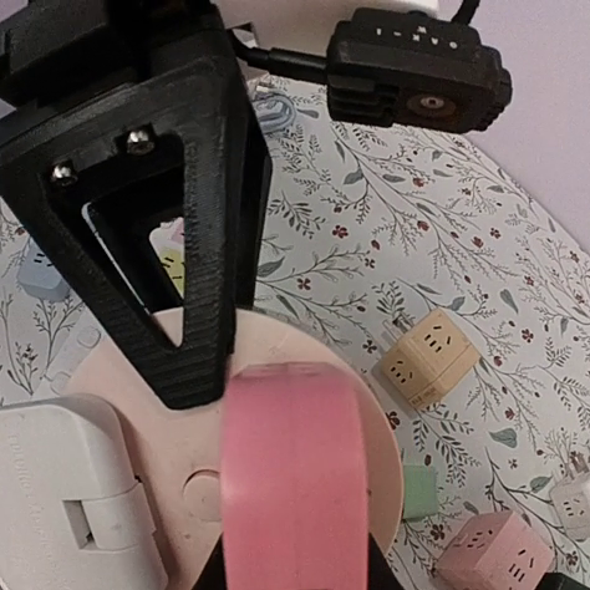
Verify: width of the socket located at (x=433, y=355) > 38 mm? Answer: Yep.
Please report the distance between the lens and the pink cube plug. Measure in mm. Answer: 234 mm.
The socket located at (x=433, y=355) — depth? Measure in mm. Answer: 311 mm.
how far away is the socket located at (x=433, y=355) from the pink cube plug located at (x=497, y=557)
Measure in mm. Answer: 161 mm.
